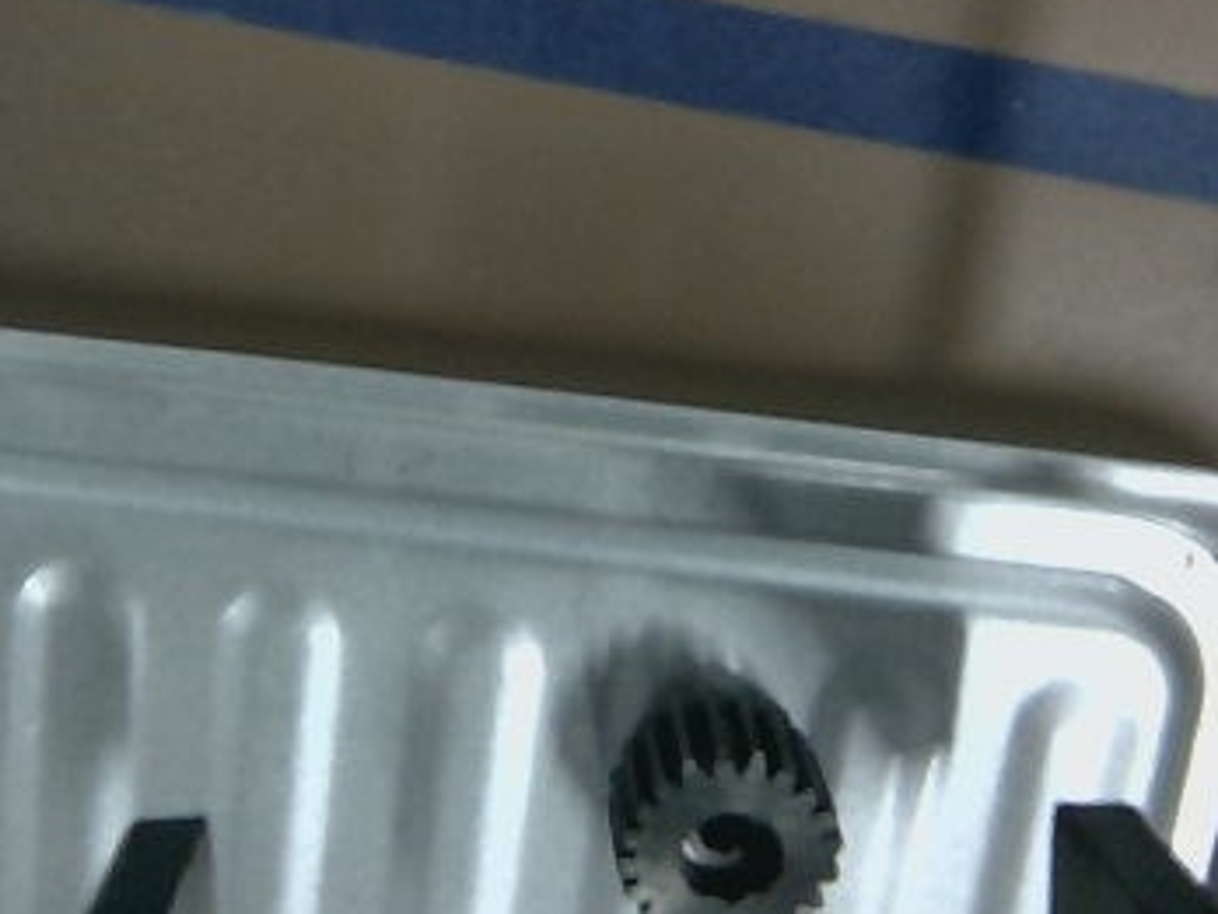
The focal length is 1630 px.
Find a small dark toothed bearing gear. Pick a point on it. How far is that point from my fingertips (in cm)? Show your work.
Where the fingertips would meet: pixel (623, 870), depth ≈ 16.0 cm
Small dark toothed bearing gear: pixel (719, 800), depth ≈ 15.4 cm
Forward = object depth - fingertip depth = 15.4 - 16.0 = -0.6 cm
Right of the fingertips ≈ 0.9 cm
Down from the fingertips ≈ -0.9 cm
Total distance = √(forward² + right² + down²) = √((-0.6)² + 0.9² + (-0.9)²) = 1.4 cm
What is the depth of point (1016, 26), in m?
0.15
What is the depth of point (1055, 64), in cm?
15.4
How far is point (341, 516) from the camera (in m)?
0.16
